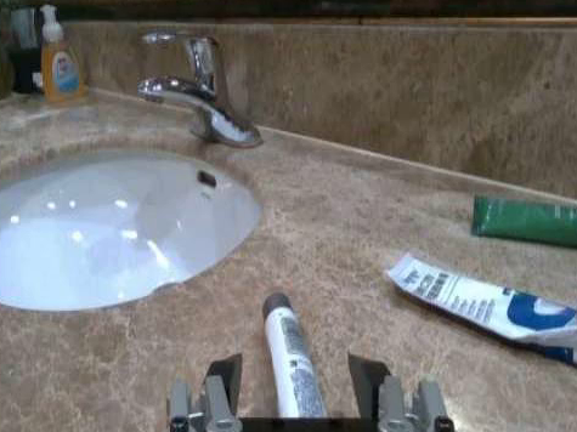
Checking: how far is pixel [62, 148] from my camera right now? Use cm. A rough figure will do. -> roughly 62 centimeters
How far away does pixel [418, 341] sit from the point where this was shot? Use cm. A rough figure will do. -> roughly 26 centimeters
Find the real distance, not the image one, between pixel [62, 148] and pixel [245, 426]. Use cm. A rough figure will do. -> roughly 61 centimeters
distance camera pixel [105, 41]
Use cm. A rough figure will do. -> roughly 80 centimeters
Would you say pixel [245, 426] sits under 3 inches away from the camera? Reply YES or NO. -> NO
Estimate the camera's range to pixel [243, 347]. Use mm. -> roughly 269 millimeters
